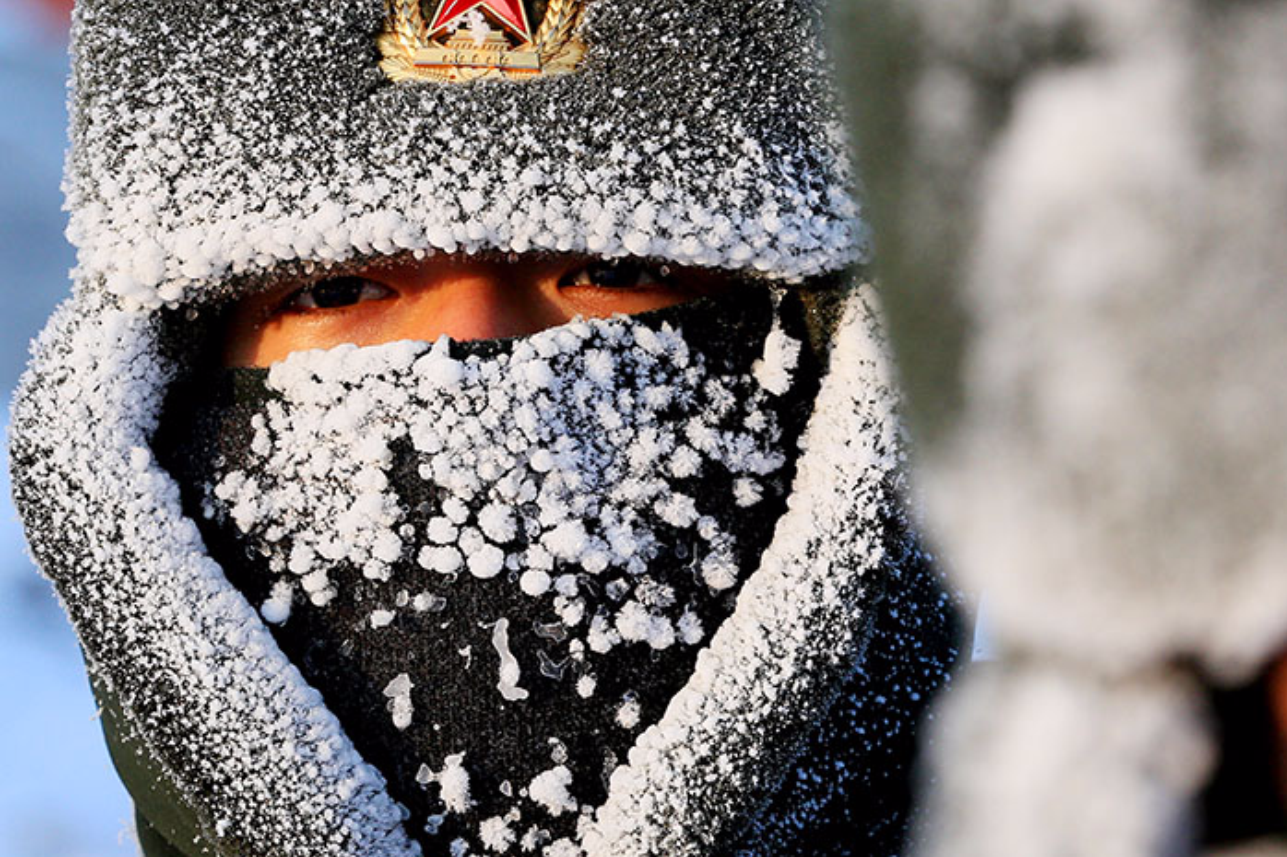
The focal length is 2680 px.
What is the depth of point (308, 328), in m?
0.657
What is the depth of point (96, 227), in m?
0.646
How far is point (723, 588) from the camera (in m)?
0.638
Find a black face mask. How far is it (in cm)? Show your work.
Position in the image: (504, 555)
Opposite edges: (332, 710), (797, 301)
Size in the image = sqrt((797 - 332)^2 + (710 - 301)^2) = 619 px
Actual size ≈ 14.6 cm
Distance from the camera = focal length * actual size / size in the image = 2680 * 14.6 / 619 = 63.2 cm
